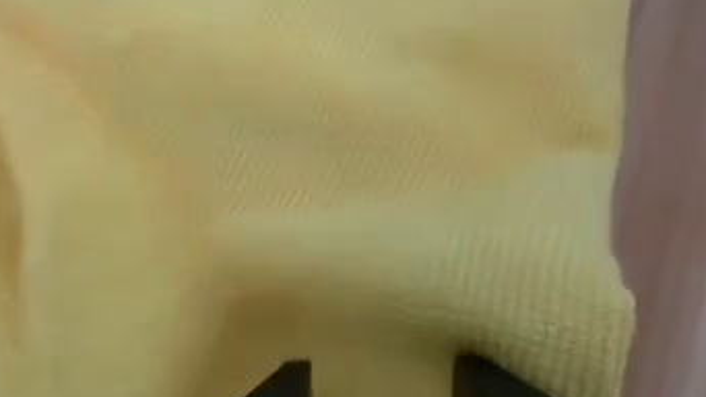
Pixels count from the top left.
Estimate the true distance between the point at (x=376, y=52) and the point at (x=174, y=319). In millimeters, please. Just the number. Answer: 73
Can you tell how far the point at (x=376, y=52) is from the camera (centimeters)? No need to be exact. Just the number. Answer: 15
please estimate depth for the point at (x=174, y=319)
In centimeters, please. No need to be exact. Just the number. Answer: 13
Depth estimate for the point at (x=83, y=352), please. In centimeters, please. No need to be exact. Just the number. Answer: 12
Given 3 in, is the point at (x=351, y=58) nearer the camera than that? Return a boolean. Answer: false
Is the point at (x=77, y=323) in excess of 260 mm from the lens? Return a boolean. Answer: false
